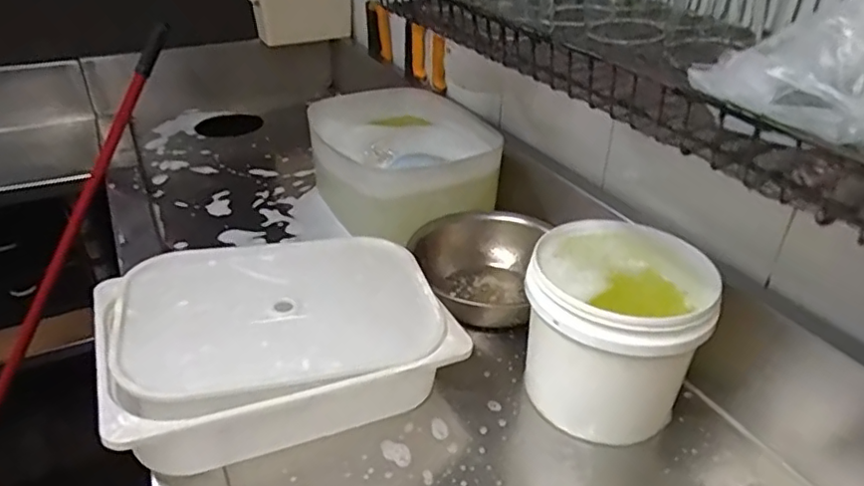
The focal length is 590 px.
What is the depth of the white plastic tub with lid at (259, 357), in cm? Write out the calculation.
Edges: (101, 440), (467, 333)
Actual span ≈ 49.9 cm
Apparent span = √((467 − 101)² + (440 − 333)²) = 381 px
Distance = focal length × actual span ÷ apparent span = 590 × 49.9 ÷ 381 = 77.3 cm
